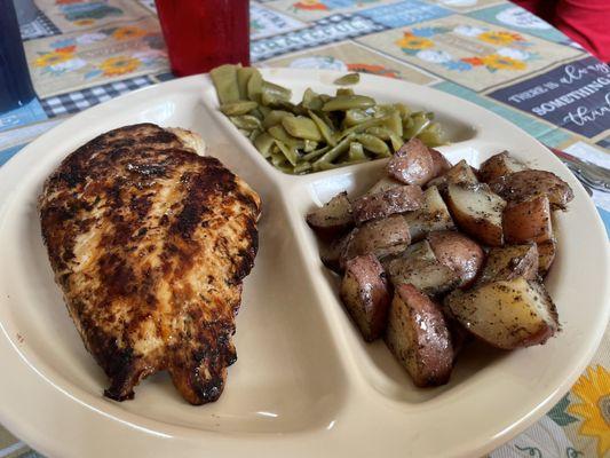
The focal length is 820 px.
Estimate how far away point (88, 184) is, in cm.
42.0
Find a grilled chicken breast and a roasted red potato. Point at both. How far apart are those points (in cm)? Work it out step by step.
Grilled chicken breast: at (151, 257), depth: about 38.2 cm
Roasted red potato: at (506, 313), depth: about 35.5 cm
Difference in the image plane: about 16.1 cm
Depth difference = 38.2 - 35.5 = 2.7 cm
Straight-line distance = sqrt(difference in the image plane^2 + depth difference^2) = sqrt(16.1^2 + 2.7^2) = 16.3 cm
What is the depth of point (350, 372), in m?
0.36
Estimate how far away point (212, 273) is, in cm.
38.8
